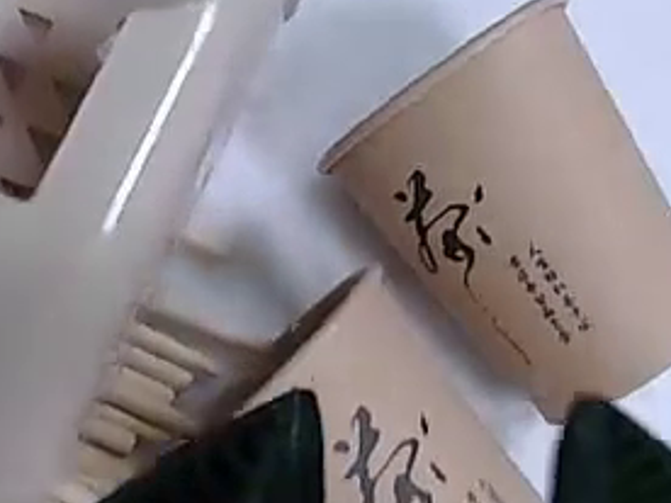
Camera-to-point at <346, 161> range, in cm? Round it. Use a full sentence.
=> The z-distance from the camera to the point at <346, 161> is 26 cm.
Tell me the distance from the viewpoint to the point at <239, 164>. Measure in cm. Round it. Use a full sentence.
=> The image puts the point at <239, 164> at a depth of 30 cm.
Is the point at <292, 324> further away from the camera than the point at <373, 477>? Answer yes or no.
=> yes
Nearer to camera: the point at <373, 71>, or the point at <356, 304>? Use a full sentence.
=> Looking at the point at <373, 71> and the point at <356, 304>, what sits nearer the lens is the point at <356, 304>.
